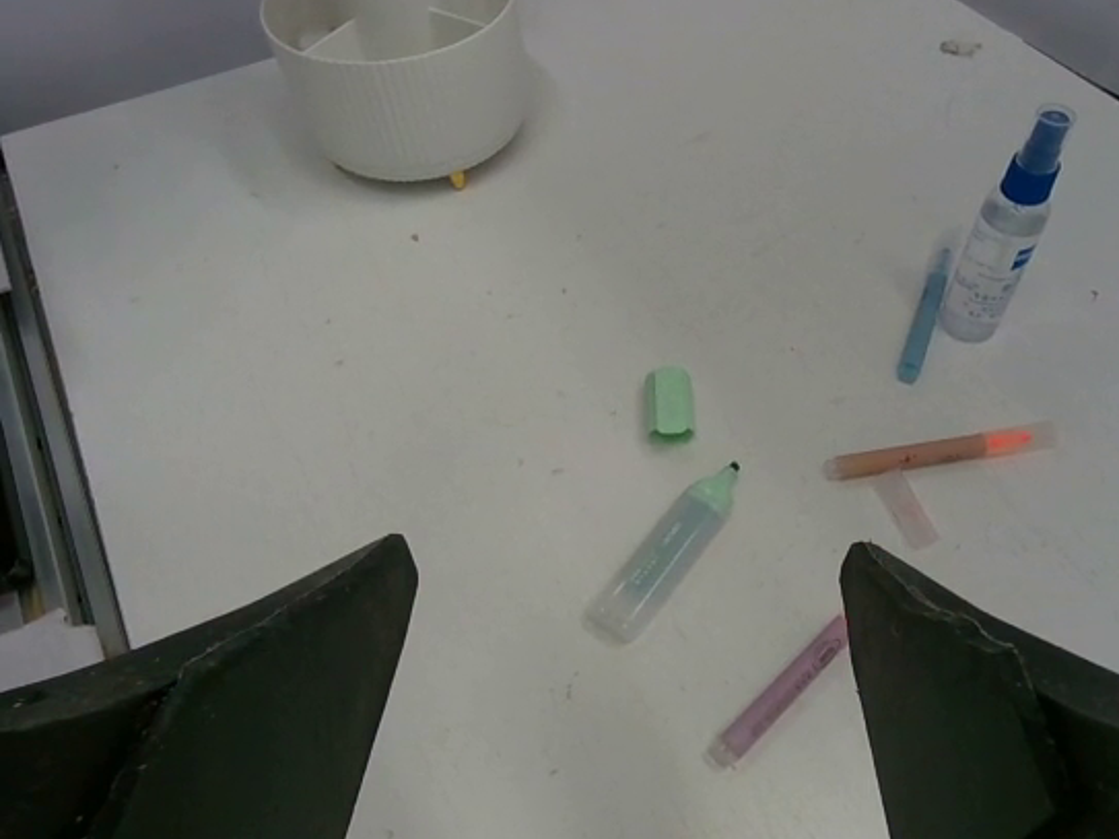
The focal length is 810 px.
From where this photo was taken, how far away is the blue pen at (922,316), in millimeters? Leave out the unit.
452
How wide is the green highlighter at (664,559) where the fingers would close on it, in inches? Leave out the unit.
1.0
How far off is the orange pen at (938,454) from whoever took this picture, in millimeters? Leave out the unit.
399
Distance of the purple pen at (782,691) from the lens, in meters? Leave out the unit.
0.333
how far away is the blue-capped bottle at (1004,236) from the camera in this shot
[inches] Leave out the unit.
15.4
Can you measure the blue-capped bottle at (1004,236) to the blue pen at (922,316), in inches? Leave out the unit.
2.8
